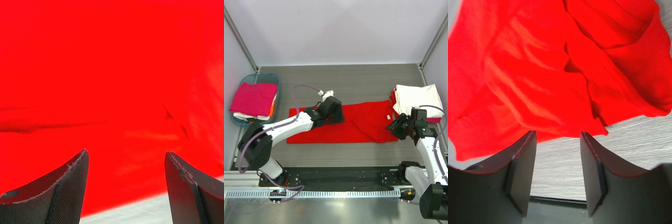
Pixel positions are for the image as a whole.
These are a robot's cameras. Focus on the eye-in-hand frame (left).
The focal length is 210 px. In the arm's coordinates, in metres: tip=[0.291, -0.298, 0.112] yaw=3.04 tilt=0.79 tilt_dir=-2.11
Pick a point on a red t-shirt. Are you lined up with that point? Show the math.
Red t-shirt: pixel (121, 80)
Spot straight below the gripper: (96, 133)
Gap right in the image ≈ 0.029 m
Gap up in the image ≈ 0.056 m
Image right, in the arm's axes = (cos(yaw), sin(yaw)) = (cos(3.04), sin(3.04)) = (-0.995, 0.101)
Image up, in the arm's axes = (-sin(yaw), cos(yaw)) = (-0.101, -0.995)
Move = gap right · image right + gap up · image up = 0.029 · (-0.995, 0.101) + 0.056 · (-0.101, -0.995) = (-0.035, -0.053) m
New position = tip + move = (0.291, -0.298) + (-0.035, -0.053) = (0.256, -0.351) m
Length of the move = √((-0.035)² + (-0.053)²) = 0.064 m
Lined up (within 0.02 m)? 0.064 ≥ 0.02, so no
